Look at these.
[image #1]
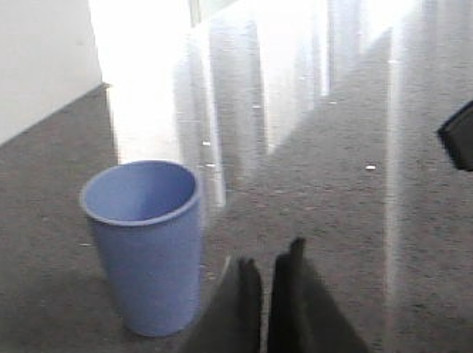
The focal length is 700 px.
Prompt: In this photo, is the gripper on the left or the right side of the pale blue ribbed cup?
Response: Right.

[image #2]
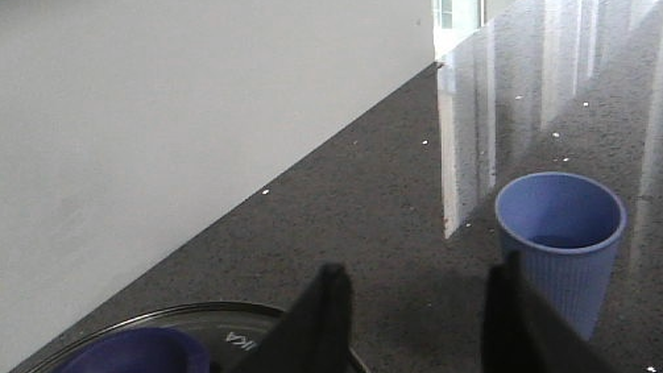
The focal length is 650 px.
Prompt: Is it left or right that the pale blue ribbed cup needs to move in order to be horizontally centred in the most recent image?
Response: Left.

